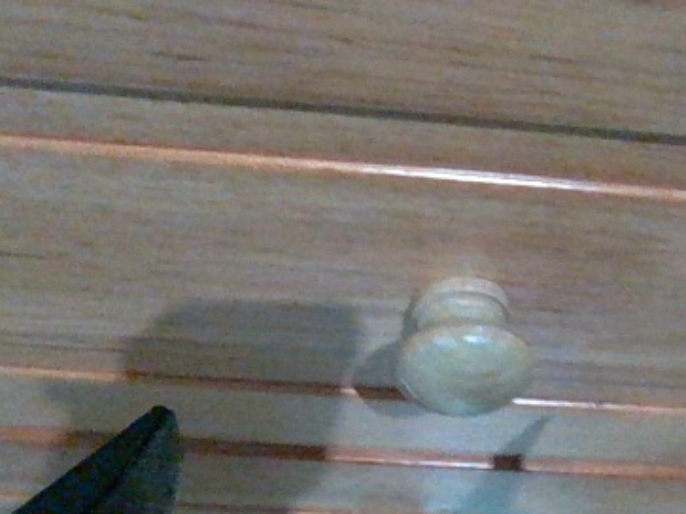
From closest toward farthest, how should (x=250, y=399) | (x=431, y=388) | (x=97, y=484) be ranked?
(x=97, y=484) < (x=431, y=388) < (x=250, y=399)

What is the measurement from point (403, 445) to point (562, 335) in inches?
2.37

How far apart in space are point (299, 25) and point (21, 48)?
0.109 feet

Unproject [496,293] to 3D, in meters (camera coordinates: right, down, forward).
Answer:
(0.024, 0.006, 0.118)

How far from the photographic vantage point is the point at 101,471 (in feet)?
0.281

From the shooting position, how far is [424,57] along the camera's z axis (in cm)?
9.0

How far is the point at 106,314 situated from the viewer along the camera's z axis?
0.134 metres

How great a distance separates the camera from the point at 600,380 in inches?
5.66

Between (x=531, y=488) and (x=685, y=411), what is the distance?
2.11 inches

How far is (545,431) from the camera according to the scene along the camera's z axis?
0.166 metres

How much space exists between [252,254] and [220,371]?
39mm

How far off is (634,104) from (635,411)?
0.278ft

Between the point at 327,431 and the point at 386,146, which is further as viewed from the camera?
the point at 327,431

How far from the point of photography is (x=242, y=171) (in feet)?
0.343

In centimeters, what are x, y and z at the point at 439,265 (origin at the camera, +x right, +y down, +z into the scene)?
(1.5, 0.1, 11.7)

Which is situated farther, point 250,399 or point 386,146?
point 250,399

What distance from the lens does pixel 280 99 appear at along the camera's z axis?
0.314 ft

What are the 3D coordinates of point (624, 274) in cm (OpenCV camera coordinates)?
(4.5, 0.3, 11.6)

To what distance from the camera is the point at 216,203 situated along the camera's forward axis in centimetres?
11.0

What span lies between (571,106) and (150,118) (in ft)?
0.176

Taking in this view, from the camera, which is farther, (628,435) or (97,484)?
(628,435)

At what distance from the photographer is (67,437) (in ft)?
0.575

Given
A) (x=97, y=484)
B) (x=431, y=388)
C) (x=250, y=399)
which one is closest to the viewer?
(x=97, y=484)
